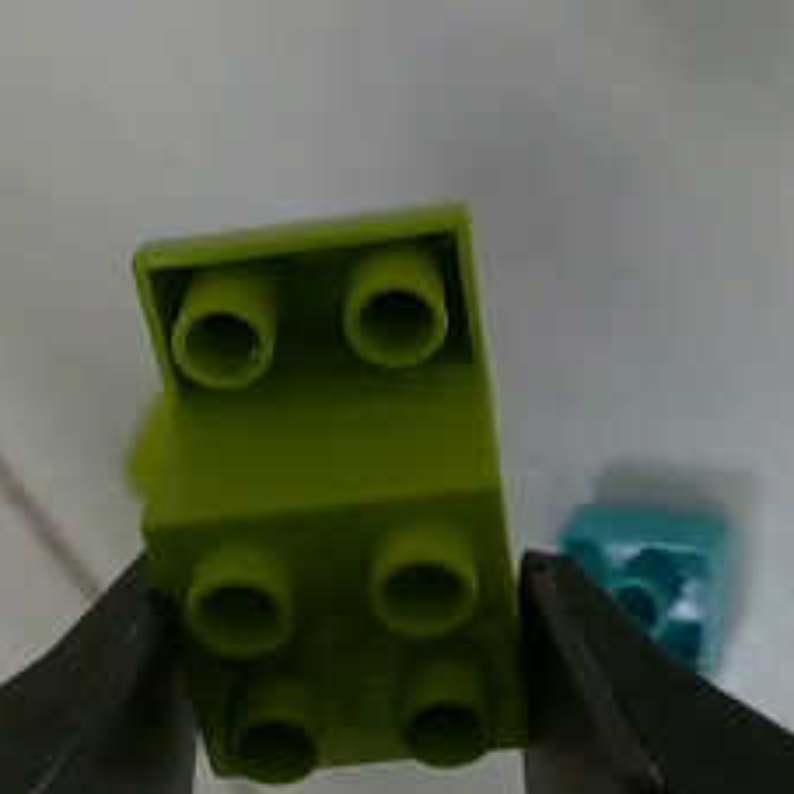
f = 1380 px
1. The green plastic brick at pixel x=327, y=519 length? No need to be exact.
51 mm
2. Before I do anything, I need to know how wide the green plastic brick at pixel x=327, y=519 is. No need to be exact.
31 mm
